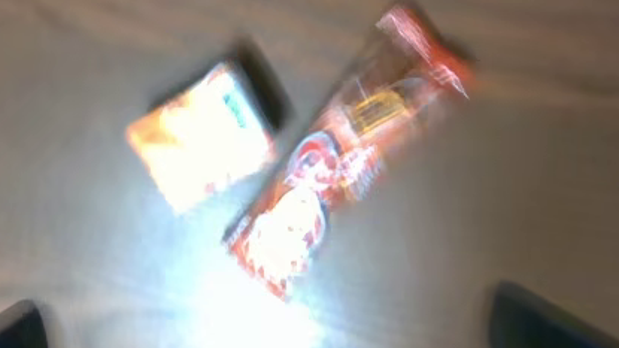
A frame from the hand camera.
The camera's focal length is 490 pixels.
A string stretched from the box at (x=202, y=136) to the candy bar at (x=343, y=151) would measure 0.080m.
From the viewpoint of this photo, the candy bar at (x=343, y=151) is 0.275m away.
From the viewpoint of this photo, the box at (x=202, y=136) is 0.265m away.
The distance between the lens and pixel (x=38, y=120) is 0.302m.
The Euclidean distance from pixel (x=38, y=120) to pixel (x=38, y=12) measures 0.069m.
